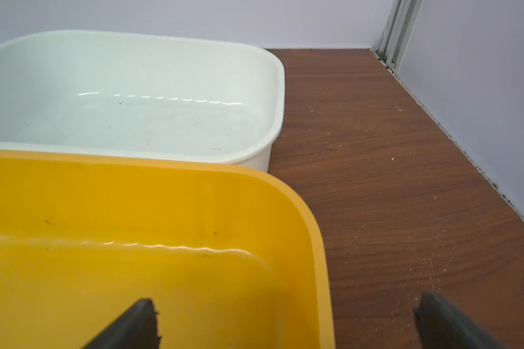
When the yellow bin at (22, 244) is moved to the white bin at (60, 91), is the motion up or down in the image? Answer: up
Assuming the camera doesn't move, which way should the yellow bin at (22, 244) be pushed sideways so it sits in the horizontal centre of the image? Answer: right
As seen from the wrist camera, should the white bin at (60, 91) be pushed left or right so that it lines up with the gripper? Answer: right
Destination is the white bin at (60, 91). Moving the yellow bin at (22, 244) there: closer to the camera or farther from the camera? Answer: farther
